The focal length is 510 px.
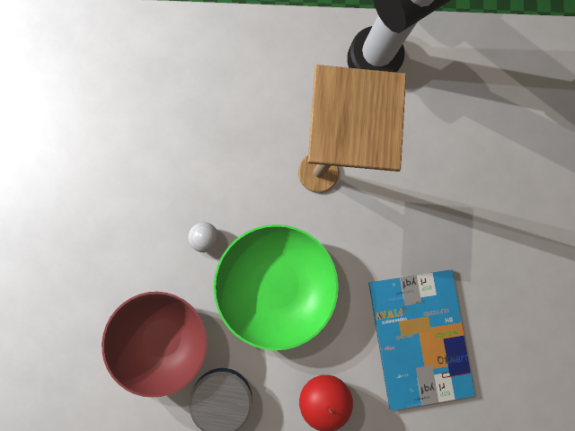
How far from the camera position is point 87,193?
737 mm

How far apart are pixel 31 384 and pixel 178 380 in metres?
0.208

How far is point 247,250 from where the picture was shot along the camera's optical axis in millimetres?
729

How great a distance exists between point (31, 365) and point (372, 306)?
0.487m

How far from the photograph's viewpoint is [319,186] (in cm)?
75.3

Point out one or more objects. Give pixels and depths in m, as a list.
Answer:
- book [421, 339]: 0.740 m
- bowl [154, 344]: 0.719 m
- ball [203, 237]: 0.700 m
- can [221, 400]: 0.688 m

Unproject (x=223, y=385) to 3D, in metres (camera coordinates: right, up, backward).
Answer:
(-0.087, -0.229, -0.690)

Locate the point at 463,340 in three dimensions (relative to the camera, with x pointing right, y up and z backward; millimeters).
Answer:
(254, -181, -744)

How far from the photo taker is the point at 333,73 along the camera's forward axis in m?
0.478

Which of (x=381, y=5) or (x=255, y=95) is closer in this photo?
(x=381, y=5)

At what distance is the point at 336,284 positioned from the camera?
70.3 cm

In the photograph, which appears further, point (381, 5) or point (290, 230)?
point (290, 230)

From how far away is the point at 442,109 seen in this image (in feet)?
2.578

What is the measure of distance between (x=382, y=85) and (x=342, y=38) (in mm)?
341

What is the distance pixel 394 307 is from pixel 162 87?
471 millimetres

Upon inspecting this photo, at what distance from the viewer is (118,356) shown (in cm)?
68.8

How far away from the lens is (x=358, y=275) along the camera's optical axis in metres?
0.752

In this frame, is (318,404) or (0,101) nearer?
(318,404)
